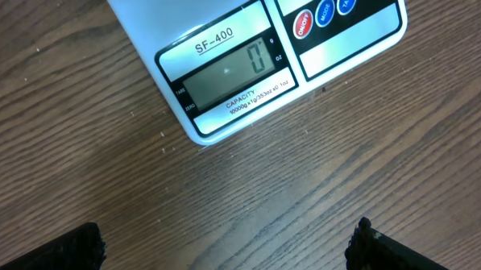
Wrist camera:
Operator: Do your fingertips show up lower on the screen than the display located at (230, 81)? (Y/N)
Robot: Y
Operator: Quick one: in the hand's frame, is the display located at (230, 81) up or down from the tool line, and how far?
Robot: up: 0.039 metres
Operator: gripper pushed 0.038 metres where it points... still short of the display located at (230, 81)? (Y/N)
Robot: Y
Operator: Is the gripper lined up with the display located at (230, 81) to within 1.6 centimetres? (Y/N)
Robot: N
